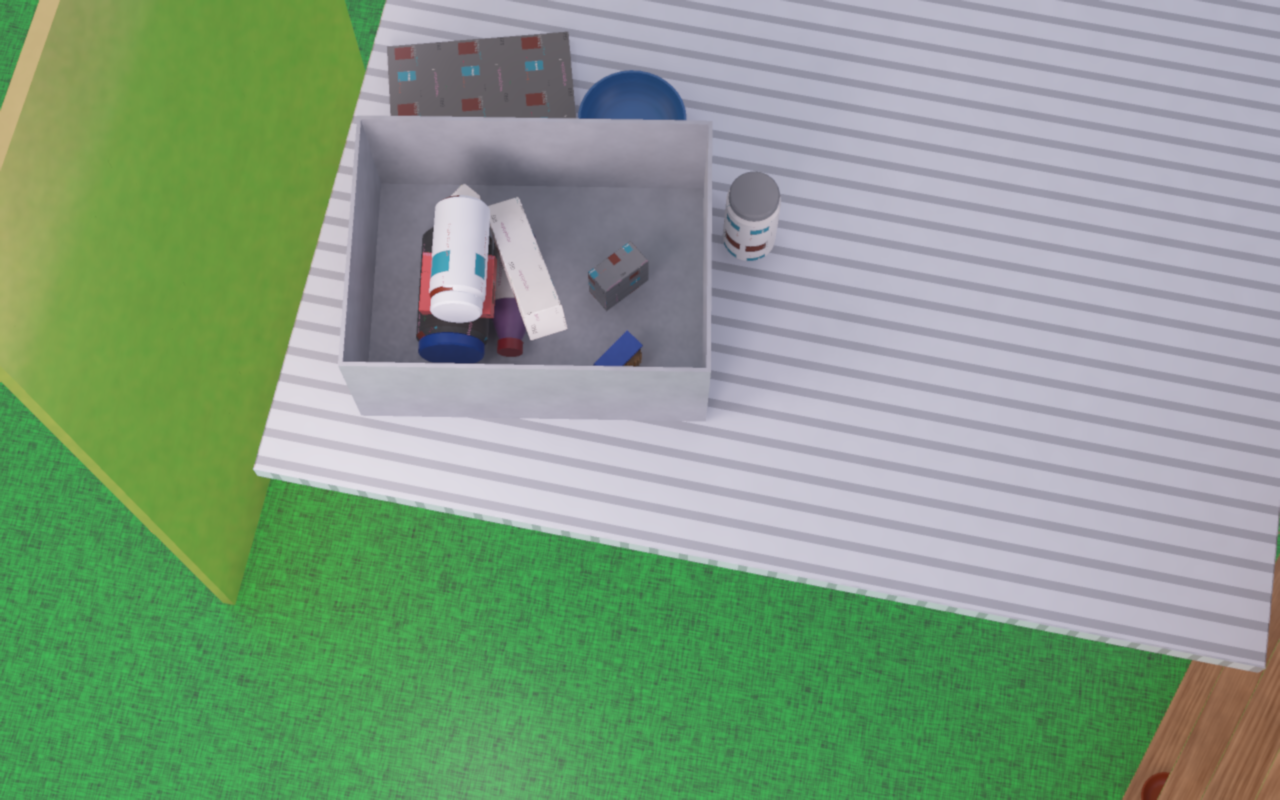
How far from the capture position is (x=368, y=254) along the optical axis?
2121 mm

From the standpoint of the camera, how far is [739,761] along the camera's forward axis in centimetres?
284.6

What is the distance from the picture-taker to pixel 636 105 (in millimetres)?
2240

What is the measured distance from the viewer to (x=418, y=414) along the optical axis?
210.7 cm

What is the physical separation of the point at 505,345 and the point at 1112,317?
2.349ft

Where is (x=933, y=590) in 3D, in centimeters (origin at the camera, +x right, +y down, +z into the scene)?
(33.0, 21.4, 204.7)

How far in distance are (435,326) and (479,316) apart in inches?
2.71

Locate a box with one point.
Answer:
(526, 269)

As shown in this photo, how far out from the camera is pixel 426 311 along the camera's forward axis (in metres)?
2.055

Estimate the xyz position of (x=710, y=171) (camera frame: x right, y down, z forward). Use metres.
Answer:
(0.078, -0.254, 2.028)

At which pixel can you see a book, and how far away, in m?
(483, 78), 2.245 m

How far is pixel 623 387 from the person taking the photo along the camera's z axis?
2.004m

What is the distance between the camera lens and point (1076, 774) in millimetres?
2839

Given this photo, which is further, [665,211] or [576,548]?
[576,548]

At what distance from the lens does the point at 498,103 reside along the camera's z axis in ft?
7.328

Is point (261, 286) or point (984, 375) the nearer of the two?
point (984, 375)

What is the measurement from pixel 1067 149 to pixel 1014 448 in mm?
393

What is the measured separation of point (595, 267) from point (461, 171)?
0.211 meters

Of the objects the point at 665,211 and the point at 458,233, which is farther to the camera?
the point at 665,211
